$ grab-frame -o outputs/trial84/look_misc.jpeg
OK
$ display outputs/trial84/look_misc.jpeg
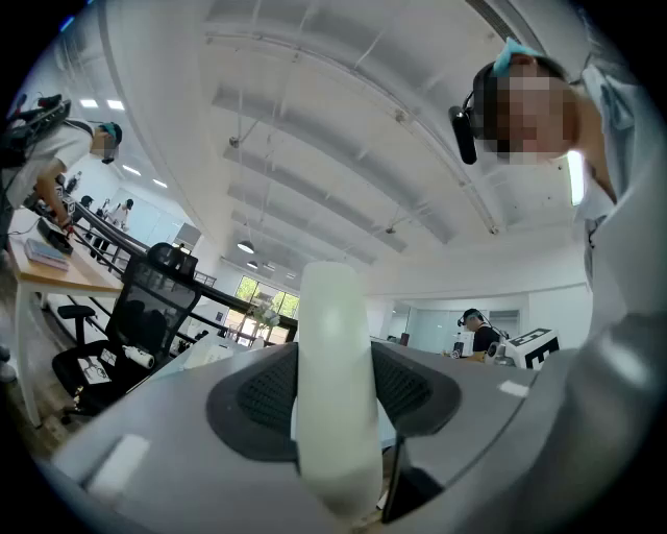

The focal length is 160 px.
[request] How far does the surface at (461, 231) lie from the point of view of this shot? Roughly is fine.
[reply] 2.8 m.
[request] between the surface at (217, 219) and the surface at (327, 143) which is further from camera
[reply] The surface at (217, 219).
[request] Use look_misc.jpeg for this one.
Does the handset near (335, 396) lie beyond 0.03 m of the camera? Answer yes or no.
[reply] Yes.
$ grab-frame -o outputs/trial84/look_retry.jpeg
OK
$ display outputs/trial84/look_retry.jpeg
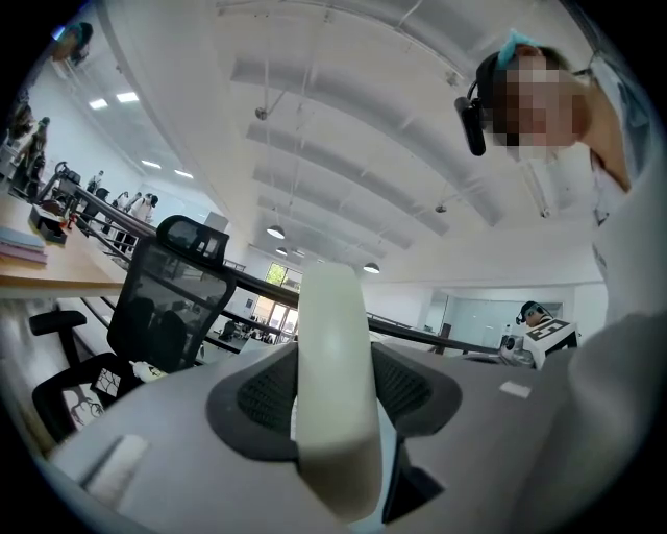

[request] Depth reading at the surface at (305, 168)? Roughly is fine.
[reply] 3.4 m.
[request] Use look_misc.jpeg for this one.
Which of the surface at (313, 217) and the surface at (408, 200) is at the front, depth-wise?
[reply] The surface at (408, 200).
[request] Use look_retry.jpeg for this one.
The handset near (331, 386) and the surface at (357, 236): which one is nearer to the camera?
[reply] The handset near (331, 386).
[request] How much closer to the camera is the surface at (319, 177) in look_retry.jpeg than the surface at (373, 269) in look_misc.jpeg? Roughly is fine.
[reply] 1.8 m.
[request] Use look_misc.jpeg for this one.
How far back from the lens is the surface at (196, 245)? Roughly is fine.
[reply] 4.0 m.
